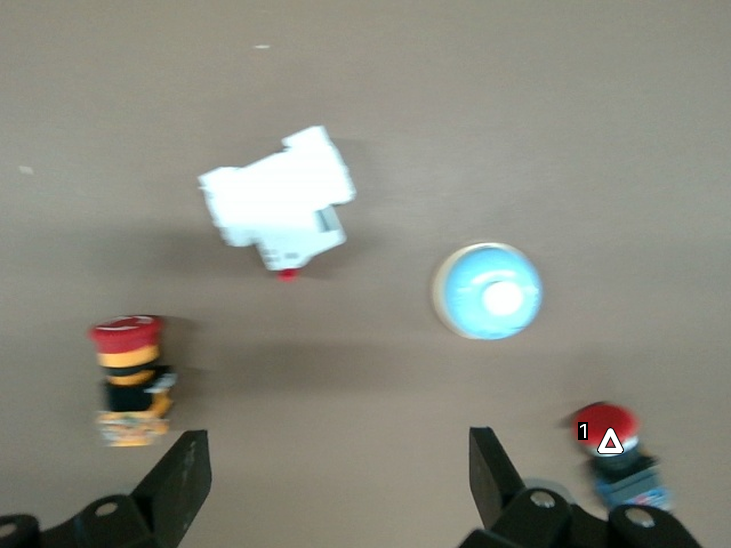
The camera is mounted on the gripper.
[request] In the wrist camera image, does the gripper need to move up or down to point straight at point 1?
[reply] Down
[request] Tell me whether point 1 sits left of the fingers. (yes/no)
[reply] No
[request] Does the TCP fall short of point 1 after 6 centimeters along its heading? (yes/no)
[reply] Yes
